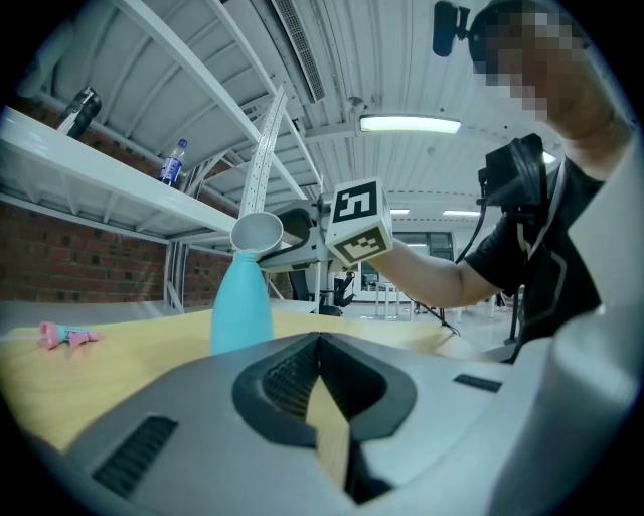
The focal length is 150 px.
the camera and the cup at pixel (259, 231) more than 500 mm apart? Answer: nope
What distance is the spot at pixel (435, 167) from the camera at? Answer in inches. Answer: 88.2 in
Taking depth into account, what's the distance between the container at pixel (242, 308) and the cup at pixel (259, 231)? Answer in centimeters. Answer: 12.8 cm
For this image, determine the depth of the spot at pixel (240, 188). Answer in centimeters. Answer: 93.8 cm
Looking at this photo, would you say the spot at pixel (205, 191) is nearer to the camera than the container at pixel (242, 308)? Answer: nope
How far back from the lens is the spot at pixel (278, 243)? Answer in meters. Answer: 0.211 m
